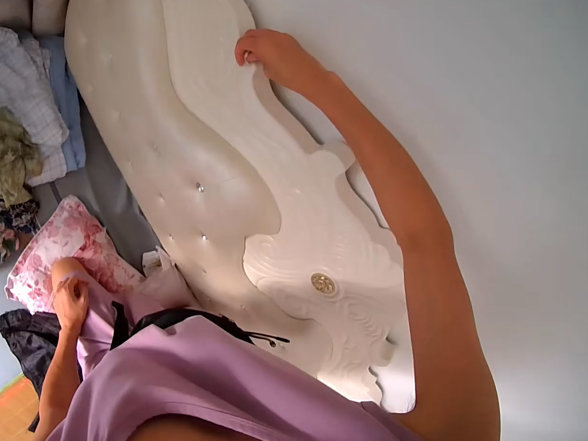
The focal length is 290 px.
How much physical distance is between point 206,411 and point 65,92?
854 mm

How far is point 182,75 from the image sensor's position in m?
0.461

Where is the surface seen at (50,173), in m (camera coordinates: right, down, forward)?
(-0.652, -0.133, 0.583)

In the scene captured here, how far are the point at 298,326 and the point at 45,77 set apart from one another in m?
0.962

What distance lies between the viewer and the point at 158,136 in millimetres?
547

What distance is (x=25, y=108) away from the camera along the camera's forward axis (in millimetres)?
467

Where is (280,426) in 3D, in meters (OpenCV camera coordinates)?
(-0.002, 0.165, 0.193)

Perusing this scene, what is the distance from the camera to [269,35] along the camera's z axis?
1.064 feet

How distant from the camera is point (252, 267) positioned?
69.5 cm

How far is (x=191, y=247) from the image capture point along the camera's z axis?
2.388 ft

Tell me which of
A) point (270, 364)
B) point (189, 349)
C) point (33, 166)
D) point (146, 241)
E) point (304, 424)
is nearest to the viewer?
point (304, 424)

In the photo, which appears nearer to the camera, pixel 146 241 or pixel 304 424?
pixel 304 424

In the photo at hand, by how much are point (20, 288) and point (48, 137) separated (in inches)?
16.67

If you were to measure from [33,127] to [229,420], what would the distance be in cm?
77.7

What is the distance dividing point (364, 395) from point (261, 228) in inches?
23.08

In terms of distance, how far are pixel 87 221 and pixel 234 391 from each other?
68.3cm

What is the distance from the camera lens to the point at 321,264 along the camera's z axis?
1.822 feet

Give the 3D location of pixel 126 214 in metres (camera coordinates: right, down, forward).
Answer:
(-0.505, -0.018, 0.785)

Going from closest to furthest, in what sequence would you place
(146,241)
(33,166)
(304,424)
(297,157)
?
1. (304,424)
2. (297,157)
3. (33,166)
4. (146,241)

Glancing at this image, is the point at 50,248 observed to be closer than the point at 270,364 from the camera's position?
No

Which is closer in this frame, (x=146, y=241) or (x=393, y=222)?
(x=393, y=222)

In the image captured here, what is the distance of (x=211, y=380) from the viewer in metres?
0.255

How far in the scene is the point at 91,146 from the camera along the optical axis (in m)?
0.703
